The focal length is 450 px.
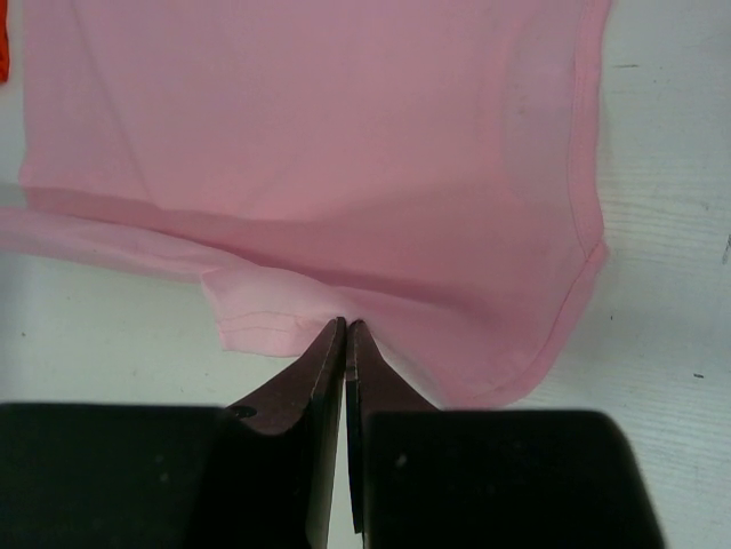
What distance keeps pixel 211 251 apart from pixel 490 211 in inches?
9.18

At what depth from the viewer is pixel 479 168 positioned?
0.282 meters

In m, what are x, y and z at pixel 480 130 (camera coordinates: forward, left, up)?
(0.280, -0.072, 0.094)

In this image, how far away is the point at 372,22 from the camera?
305 mm

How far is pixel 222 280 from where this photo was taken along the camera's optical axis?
0.364 metres

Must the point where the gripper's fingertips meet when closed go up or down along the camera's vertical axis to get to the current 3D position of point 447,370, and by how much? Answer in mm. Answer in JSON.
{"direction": "down", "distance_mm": 43}

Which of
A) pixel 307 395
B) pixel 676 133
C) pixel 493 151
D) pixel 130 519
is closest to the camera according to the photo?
pixel 130 519

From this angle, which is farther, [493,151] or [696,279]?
[493,151]

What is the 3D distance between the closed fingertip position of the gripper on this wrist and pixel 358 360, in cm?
4.2

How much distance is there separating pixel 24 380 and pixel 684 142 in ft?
2.253

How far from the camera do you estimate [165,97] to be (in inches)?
15.60

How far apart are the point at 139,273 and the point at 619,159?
16.06 inches

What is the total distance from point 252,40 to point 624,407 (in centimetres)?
36.7

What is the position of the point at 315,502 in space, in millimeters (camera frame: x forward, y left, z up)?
(62, 7, -31)

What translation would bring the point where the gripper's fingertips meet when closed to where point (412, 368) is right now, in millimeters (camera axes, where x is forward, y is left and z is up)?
(159, -39, -44)

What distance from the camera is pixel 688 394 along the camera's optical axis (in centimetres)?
24.3

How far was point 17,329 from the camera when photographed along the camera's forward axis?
53.6 cm

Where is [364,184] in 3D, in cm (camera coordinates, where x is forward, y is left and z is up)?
(31.7, 0.1, 6.8)

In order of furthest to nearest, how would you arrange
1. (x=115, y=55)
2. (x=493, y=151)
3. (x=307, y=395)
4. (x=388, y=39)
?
(x=115, y=55), (x=388, y=39), (x=493, y=151), (x=307, y=395)

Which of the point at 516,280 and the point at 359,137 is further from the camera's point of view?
the point at 359,137

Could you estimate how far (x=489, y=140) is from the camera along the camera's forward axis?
278mm

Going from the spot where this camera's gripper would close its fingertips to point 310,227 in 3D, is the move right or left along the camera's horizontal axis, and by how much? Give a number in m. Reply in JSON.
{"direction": "left", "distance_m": 0.036}

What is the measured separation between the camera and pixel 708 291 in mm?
235

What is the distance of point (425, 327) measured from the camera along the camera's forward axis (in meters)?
0.305

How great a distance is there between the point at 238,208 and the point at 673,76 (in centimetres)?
30.4

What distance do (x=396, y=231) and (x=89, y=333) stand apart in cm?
36.8
